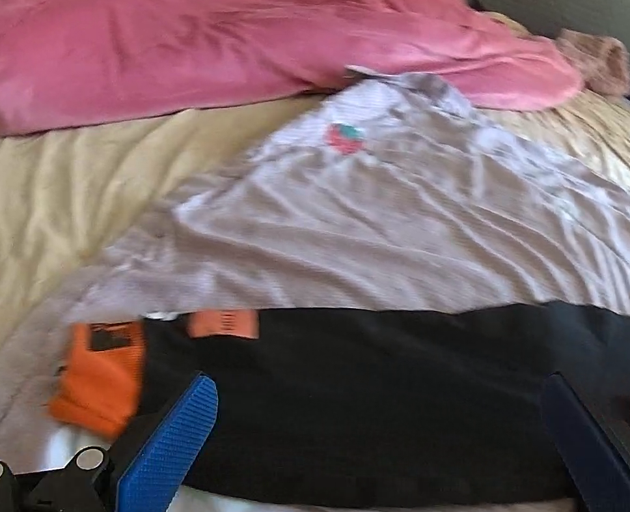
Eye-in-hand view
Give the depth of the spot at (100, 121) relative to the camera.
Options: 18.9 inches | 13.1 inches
18.9 inches

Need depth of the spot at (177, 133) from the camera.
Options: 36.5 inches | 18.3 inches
18.3 inches

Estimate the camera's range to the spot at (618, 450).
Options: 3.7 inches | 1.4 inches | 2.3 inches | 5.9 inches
2.3 inches

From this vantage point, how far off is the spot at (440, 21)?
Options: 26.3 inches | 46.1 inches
26.3 inches

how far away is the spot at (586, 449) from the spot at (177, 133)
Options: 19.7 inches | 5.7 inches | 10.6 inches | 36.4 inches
19.7 inches

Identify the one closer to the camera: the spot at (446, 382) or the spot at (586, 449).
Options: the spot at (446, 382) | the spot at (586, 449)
the spot at (586, 449)

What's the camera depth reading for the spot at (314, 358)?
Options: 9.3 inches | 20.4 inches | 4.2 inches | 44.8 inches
9.3 inches

